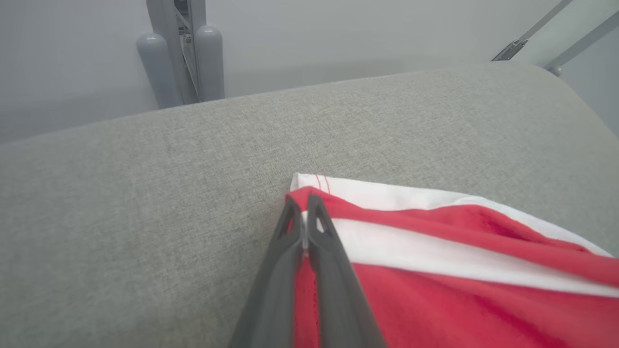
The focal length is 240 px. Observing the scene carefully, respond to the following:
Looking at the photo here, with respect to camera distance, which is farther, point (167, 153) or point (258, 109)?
point (258, 109)

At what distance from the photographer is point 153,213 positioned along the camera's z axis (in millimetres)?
101

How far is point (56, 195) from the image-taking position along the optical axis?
0.093m

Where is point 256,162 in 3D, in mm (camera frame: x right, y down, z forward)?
(-30, -12, 128)

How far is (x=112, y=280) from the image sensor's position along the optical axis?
85 mm

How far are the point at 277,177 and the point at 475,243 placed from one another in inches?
4.55

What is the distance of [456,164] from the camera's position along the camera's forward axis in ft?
0.595

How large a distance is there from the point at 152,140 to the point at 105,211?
41 millimetres

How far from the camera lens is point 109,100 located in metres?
0.321

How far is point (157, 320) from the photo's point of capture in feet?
0.274

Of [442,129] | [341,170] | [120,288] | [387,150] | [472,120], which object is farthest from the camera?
[472,120]

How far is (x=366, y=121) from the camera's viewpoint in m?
0.174

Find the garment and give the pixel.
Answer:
(435, 270)

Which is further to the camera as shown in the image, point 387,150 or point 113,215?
point 387,150

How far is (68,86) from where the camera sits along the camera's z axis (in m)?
0.288

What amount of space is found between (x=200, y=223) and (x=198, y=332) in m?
0.043

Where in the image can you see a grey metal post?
(177, 53)

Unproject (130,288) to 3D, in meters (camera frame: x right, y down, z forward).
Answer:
(-0.068, 0.039, 0.086)

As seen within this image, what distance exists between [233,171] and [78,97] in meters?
0.348
